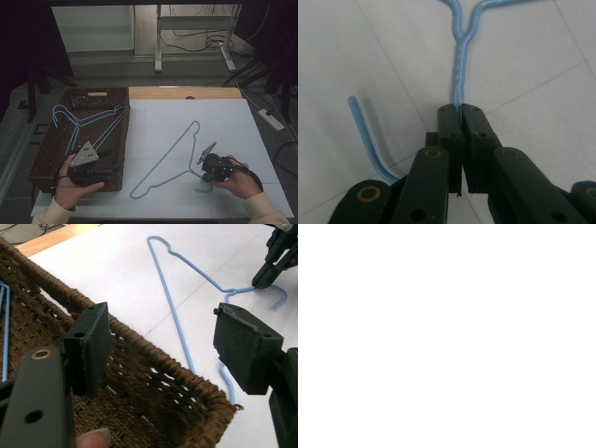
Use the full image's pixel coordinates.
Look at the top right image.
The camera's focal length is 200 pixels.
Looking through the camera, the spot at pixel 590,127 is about 114 mm away.
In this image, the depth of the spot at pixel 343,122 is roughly 110 mm.
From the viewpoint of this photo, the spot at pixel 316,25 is 106 mm away.
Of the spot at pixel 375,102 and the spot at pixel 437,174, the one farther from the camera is the spot at pixel 375,102.
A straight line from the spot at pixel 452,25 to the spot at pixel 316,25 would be 73 mm long.
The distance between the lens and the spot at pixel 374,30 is 107 mm.
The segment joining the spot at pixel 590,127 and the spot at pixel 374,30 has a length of 129 mm.
